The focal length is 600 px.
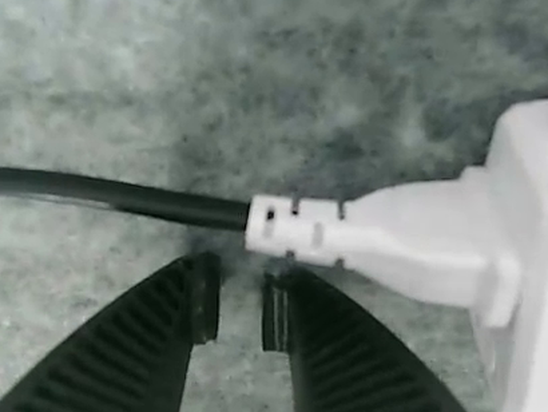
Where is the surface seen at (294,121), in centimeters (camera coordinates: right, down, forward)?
(0.3, -1.4, 9.8)

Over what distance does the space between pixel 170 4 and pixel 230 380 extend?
87mm

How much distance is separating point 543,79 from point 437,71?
0.052 feet

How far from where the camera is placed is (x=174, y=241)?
0.377ft

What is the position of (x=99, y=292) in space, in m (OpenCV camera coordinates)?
(-0.036, 0.018, 0.125)

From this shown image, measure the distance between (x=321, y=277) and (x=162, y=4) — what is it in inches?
2.31

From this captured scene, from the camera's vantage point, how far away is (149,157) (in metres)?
0.104

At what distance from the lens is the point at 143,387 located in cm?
9.1

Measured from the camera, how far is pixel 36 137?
102mm

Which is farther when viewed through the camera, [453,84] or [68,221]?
[68,221]

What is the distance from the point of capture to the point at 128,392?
0.090 m

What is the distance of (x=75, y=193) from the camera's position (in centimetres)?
10.1

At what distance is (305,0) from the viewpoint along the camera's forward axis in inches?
3.36

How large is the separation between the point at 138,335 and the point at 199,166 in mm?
30

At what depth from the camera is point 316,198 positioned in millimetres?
107

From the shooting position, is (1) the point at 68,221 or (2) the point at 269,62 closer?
(2) the point at 269,62

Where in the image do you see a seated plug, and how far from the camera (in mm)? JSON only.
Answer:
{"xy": [393, 237], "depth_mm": 89}
